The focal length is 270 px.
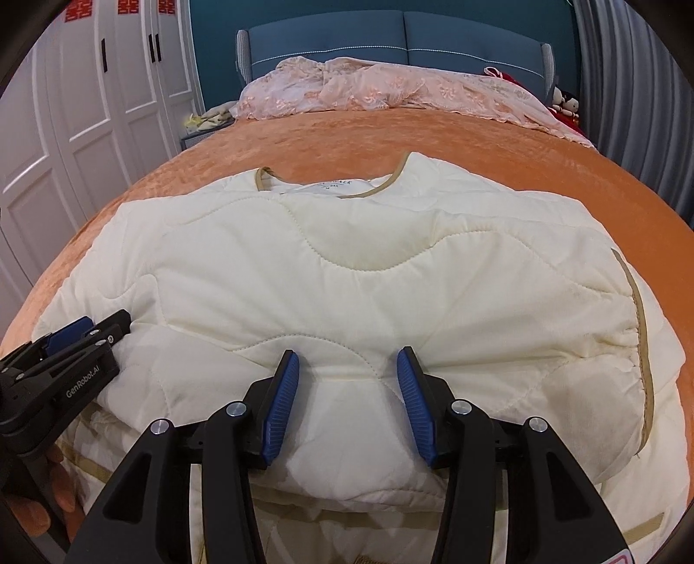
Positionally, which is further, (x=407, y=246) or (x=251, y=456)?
(x=407, y=246)

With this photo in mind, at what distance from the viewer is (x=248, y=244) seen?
13.9 centimetres

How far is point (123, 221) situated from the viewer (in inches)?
7.15

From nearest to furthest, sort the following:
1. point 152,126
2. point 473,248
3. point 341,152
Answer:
point 473,248 → point 341,152 → point 152,126

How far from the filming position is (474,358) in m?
0.107

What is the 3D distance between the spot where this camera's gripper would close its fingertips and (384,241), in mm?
64

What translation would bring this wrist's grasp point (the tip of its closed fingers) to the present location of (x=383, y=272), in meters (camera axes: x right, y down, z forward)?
(0.016, -0.046, 0.000)

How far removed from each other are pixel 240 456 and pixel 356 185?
25.4cm

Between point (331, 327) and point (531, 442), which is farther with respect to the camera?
point (331, 327)

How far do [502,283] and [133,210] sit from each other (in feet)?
0.958

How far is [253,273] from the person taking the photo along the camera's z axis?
133 mm

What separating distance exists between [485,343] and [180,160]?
2.611 feet

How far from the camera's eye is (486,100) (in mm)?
840

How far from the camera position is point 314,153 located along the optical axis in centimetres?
41.7

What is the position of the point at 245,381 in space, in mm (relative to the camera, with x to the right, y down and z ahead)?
(-45, 38, 108)

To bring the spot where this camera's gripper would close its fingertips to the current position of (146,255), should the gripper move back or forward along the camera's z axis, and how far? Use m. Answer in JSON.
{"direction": "forward", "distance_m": 0.024}

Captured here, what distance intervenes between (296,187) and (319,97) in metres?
0.921

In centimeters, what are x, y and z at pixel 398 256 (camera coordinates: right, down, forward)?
(2.5, -1.8, 13.1)

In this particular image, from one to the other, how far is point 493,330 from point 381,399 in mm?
58

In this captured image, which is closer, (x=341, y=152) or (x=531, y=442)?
(x=531, y=442)

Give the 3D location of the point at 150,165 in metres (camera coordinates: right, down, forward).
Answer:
(-1.112, -0.716, 1.089)

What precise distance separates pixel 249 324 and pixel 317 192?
0.171m

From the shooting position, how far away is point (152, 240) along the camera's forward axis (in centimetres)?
15.8

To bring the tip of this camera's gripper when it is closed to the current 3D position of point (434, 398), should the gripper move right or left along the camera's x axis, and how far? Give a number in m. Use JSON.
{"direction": "right", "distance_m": 0.028}

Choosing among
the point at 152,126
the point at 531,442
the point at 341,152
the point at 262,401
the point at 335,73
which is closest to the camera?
the point at 531,442

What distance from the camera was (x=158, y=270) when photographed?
0.472 ft

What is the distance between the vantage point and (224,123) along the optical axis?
1230mm
